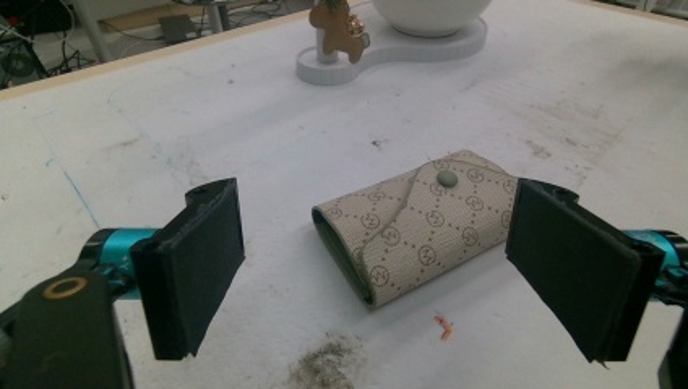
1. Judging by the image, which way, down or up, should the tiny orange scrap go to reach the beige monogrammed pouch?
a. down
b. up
b. up
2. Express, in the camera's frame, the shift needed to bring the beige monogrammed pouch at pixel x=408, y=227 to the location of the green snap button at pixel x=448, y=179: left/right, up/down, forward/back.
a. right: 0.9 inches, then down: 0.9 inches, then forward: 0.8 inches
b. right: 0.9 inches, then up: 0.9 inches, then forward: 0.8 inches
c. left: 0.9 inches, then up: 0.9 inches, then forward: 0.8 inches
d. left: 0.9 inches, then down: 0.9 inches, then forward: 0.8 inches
b. right: 0.9 inches, then up: 0.9 inches, then forward: 0.8 inches
